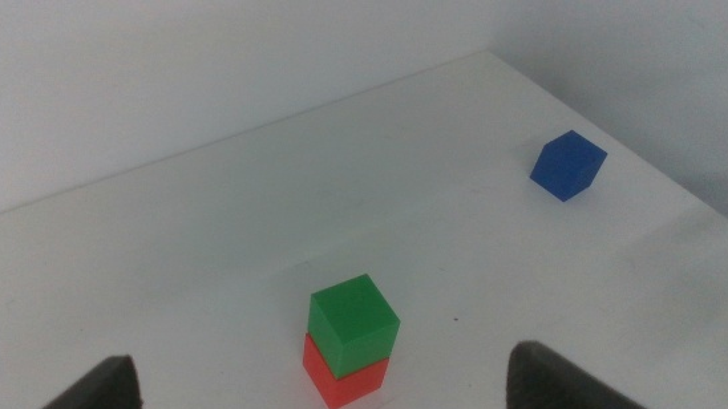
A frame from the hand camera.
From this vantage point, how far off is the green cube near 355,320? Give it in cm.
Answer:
Estimated at 44.3 centimeters.
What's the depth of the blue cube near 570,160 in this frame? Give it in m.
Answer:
It's roughly 0.662 meters from the lens.
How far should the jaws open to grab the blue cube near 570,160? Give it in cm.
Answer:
I'd put it at 6.9 centimeters.
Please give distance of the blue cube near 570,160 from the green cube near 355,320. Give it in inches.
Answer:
Looks like 14.4 inches.
